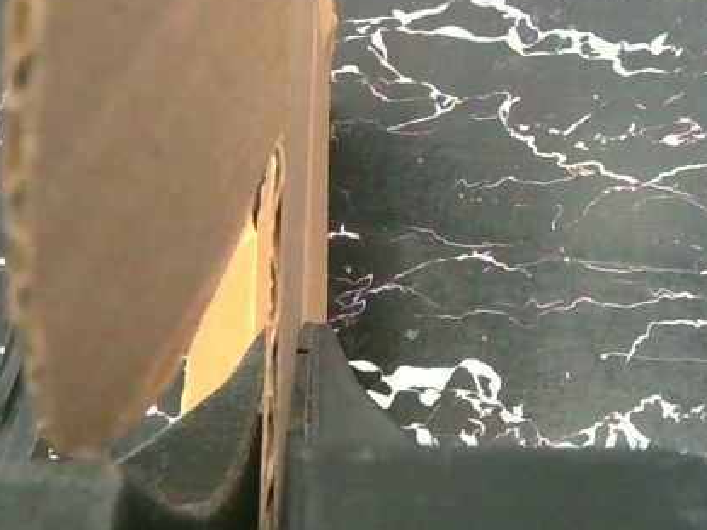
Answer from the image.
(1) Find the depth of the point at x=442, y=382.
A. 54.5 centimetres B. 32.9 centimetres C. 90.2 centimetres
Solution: B
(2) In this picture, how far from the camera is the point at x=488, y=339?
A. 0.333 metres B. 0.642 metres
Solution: A
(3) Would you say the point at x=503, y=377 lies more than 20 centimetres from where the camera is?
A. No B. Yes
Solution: B
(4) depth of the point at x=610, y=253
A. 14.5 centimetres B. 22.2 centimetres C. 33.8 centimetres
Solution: C
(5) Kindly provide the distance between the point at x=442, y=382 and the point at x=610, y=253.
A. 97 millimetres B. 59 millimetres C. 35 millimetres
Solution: A
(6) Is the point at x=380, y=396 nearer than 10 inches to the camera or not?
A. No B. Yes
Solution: A
